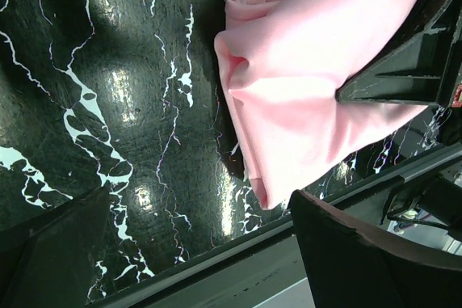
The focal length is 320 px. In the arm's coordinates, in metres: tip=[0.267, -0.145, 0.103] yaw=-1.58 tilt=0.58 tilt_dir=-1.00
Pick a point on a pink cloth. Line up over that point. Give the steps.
Pink cloth: pixel (288, 47)
Going straight down, the gripper lands at: (137, 117)
Offset right in the image ≈ 0.093 m
Offset up in the image ≈ 0.047 m
Image right, in the arm's axes = (cos(yaw), sin(yaw)) = (cos(-1.58), sin(-1.58)) = (-0.009, -1.000)
Image up, in the arm's axes = (-sin(yaw), cos(yaw)) = (1.000, -0.009)
Move = offset right × image right + offset up × image up = 0.093 × (-0.009, -1.000) + 0.047 × (1.000, -0.009) = (0.046, -0.093) m
Goal = tip + move = (0.267, -0.145) + (0.046, -0.093) = (0.313, -0.238) m
Distance to move = √(0.046² + (-0.093)²) = 0.104 m
Lined up before moving (within 0.02 m)? 0.104 ≥ 0.02, so no
